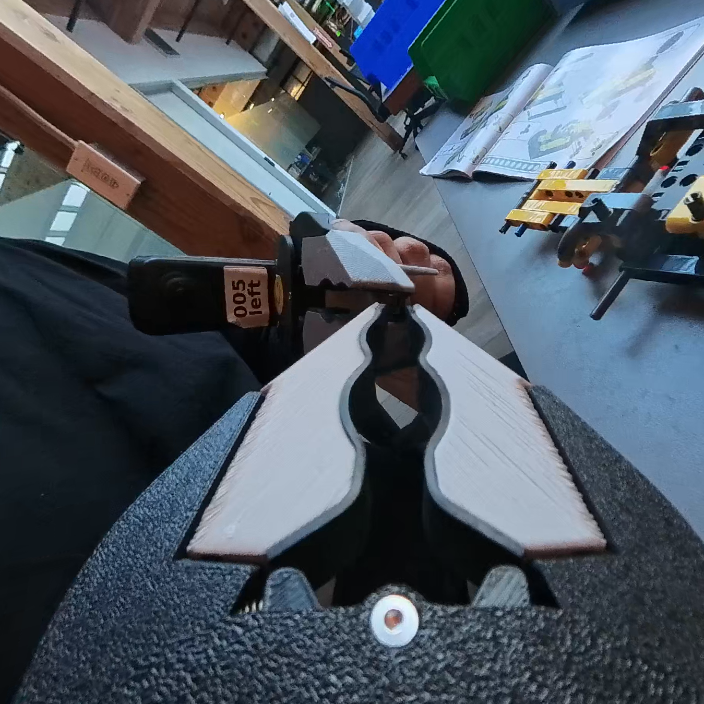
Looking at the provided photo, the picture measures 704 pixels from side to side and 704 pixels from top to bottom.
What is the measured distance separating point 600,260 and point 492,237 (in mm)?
118

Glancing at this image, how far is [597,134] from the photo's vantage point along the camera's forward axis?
0.878 feet

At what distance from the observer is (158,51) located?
15.861 feet

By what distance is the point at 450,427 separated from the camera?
0.08 metres

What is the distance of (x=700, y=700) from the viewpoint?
44 millimetres

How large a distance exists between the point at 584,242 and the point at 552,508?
17.4 cm

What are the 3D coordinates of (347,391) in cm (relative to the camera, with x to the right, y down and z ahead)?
(0.0, 0.9, 9.6)

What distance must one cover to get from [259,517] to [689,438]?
136 mm

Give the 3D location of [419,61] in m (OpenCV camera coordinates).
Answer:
(0.120, -0.498, 0.713)

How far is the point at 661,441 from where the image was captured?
0.13 m

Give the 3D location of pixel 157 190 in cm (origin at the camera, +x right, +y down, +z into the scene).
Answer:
(-39.9, -34.0, 93.7)

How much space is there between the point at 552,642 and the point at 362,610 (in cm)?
2.3

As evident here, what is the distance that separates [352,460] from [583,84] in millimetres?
381

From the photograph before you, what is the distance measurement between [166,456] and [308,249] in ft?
0.52

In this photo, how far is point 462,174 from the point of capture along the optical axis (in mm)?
428

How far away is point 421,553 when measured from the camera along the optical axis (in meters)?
0.25

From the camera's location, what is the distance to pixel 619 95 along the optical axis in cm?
27.3

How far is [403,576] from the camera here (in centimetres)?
23.6
